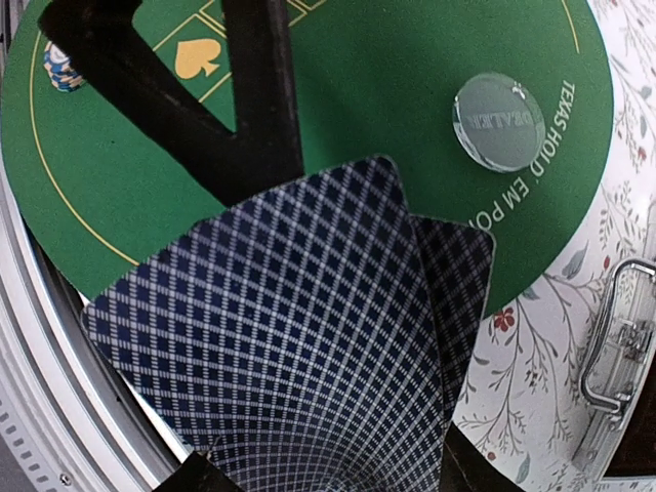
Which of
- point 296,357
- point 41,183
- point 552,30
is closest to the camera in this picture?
point 296,357

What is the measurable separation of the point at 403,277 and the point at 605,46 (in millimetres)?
302

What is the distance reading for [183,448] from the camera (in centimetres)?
18.4

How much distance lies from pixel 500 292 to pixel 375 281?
14.6 centimetres

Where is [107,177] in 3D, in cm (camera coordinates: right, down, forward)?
(-12.8, -3.8, 17.1)

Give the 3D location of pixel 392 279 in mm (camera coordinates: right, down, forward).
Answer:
(12, 7, 65)

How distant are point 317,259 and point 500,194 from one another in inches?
6.27

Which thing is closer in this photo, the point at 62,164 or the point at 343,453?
the point at 343,453

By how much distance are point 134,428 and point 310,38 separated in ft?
0.855

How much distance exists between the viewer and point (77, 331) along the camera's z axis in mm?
175

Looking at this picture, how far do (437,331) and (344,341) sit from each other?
0.020 m

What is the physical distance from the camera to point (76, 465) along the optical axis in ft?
0.530

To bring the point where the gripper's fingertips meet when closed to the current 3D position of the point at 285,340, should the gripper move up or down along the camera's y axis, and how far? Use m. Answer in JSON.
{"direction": "up", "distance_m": 0.035}

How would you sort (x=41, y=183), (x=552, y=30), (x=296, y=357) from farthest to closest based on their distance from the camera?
(x=552, y=30) → (x=41, y=183) → (x=296, y=357)

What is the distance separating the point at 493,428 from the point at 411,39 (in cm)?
24.3

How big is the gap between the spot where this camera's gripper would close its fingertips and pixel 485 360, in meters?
0.125

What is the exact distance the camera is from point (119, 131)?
0.172 m

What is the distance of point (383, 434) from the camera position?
7.1 centimetres

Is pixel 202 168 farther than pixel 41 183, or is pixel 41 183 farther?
pixel 41 183

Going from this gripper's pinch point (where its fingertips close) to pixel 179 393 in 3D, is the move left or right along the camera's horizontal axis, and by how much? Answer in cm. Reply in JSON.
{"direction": "left", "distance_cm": 2.7}

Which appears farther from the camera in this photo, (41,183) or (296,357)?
(41,183)

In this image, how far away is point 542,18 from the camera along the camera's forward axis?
0.190m

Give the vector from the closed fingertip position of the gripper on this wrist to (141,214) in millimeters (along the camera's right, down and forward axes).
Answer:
(-103, -68, 78)

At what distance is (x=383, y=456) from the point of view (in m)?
0.065

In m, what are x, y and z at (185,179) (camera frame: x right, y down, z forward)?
(-0.077, -0.034, 0.173)

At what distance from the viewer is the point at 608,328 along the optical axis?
0.175 metres

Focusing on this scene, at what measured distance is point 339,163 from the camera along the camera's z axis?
0.177 metres
